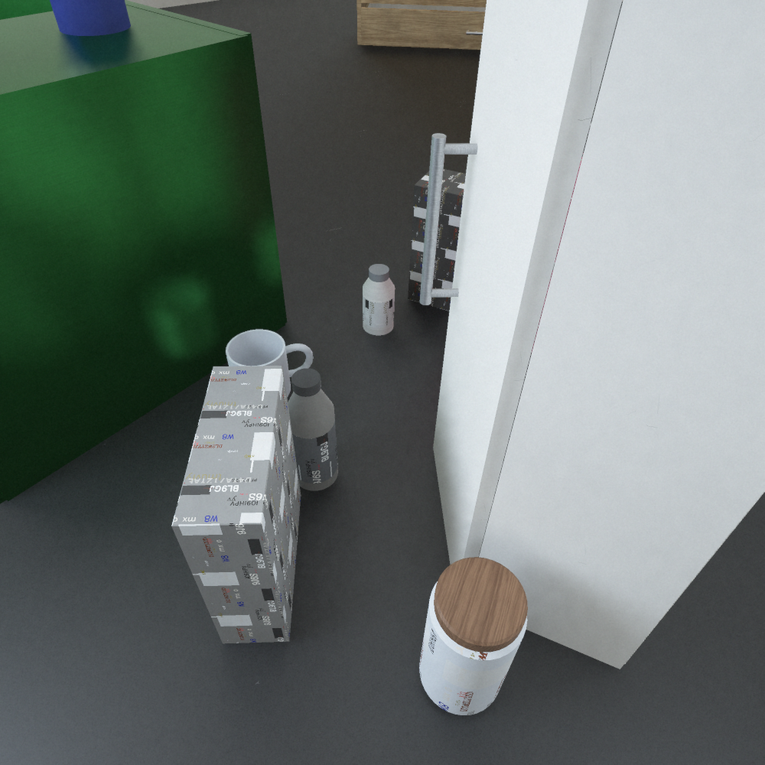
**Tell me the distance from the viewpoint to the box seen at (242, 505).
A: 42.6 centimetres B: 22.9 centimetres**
A: 42.6 centimetres

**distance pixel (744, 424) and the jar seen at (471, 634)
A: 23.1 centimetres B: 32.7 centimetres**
A: 23.1 centimetres

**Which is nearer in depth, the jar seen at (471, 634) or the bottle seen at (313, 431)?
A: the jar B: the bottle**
A: the jar

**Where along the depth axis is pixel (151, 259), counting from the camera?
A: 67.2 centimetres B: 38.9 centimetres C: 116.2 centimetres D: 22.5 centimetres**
A: 67.2 centimetres

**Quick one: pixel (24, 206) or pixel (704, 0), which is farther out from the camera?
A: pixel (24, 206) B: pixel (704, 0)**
A: pixel (24, 206)

